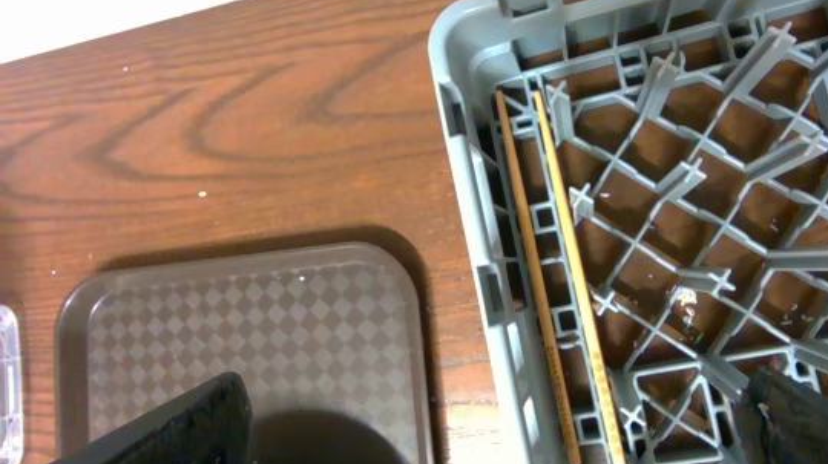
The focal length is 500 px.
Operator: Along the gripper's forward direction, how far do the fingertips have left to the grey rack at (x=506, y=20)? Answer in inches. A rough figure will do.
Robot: 9 in
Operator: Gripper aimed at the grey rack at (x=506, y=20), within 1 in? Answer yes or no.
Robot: no
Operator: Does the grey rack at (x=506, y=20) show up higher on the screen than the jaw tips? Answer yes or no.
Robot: yes
